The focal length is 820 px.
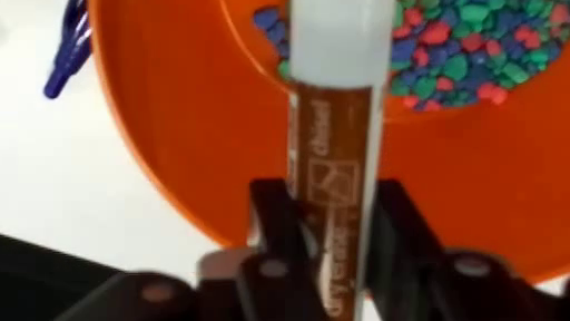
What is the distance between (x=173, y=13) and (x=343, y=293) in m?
0.11

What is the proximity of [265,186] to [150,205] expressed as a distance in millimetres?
149

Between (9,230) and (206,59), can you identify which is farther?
(9,230)

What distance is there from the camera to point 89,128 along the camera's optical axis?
0.927ft

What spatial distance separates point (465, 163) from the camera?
0.27 metres

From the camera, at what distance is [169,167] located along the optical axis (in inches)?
8.83

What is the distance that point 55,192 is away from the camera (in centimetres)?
29.6

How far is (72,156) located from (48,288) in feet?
3.27

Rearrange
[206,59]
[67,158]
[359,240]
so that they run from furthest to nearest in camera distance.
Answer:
[67,158] → [206,59] → [359,240]

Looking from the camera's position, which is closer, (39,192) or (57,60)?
(57,60)

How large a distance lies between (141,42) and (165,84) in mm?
16

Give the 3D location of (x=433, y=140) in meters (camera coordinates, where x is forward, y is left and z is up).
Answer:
(0.278, -0.048, 0.007)

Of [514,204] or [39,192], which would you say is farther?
[39,192]

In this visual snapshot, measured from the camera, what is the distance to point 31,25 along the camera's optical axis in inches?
10.23

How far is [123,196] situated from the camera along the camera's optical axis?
11.78 inches

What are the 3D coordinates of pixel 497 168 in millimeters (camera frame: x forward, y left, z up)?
(266, -65, -2)

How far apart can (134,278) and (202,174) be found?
0.370 ft

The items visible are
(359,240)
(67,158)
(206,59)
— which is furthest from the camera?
(67,158)

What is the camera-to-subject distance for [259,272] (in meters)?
0.12

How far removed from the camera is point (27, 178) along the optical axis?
292mm

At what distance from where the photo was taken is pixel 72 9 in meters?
0.25

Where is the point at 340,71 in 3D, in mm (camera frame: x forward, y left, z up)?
(144, -9, 15)
